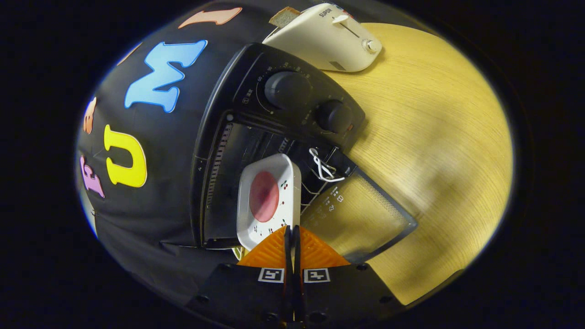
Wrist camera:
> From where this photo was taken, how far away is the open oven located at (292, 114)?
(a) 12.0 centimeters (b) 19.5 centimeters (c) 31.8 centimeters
(a) 12.0 centimeters
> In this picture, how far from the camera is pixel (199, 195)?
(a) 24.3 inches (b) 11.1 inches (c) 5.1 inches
(c) 5.1 inches
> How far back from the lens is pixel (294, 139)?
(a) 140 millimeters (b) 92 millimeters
(a) 140 millimeters
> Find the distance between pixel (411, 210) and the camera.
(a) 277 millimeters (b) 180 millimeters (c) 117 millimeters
(c) 117 millimeters
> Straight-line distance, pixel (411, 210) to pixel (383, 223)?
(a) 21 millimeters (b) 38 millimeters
(b) 38 millimeters
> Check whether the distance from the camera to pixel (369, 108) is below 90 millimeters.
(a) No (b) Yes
(a) No
